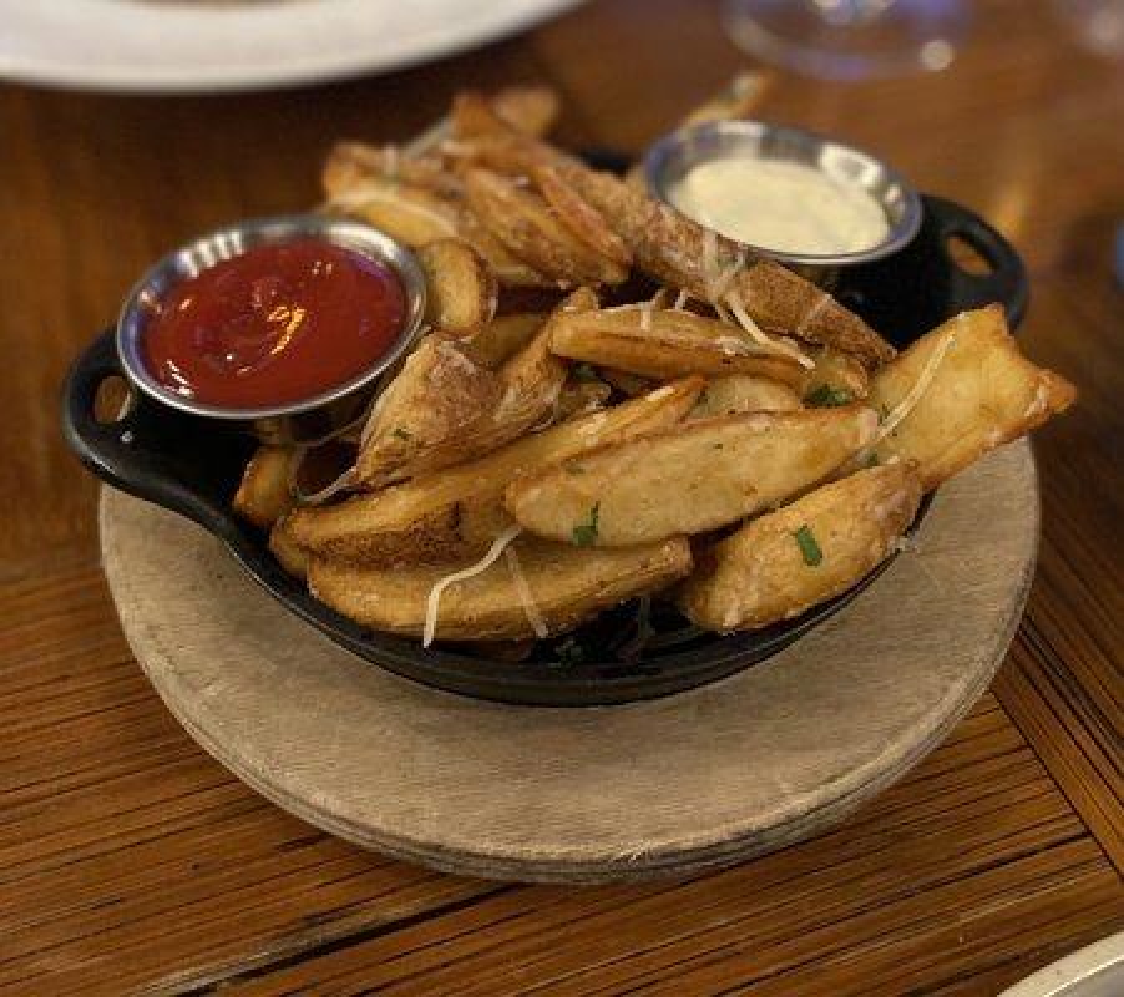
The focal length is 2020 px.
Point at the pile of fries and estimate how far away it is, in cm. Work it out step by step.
Position in the image: (616, 410)
Edges: (265, 447), (1057, 410)
Apparent size = √((1057 - 265)² + (447 - 410)²) = 793 px
Actual size ≈ 15.9 cm
Distance from the camera = focal length × actual size / apparent size = 2020 × 15.9 / 793 = 40.5 cm
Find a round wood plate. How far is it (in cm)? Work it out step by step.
Position in the image: (581, 758)
Edges: (185, 721), (985, 684)
Apparent size = √((985 - 185)² + (721 - 684)²) = 801 px
Actual size ≈ 16.6 cm
Distance from the camera = focal length × actual size / apparent size = 2020 × 16.6 / 801 = 41.9 cm
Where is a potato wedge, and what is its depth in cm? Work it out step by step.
Position in the image: (469, 489)
Edges: (305, 549), (699, 390)
Apparent size = √((699 - 305)² + (549 - 390)²) = 425 px
Actual size ≈ 8.4 cm
Distance from the camera = focal length × actual size / apparent size = 2020 × 8.4 / 425 = 39.9 cm
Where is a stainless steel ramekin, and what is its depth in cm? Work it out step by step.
Position in the image: (235, 245)
Edges: (118, 335), (424, 307)
Apparent size = √((424 - 118)² + (335 - 307)²) = 307 px
Actual size ≈ 7.0 cm
Distance from the camera = focal length × actual size / apparent size = 2020 × 7.0 / 307 = 46.1 cm
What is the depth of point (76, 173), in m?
0.61
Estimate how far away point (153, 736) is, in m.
0.44
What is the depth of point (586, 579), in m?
0.39
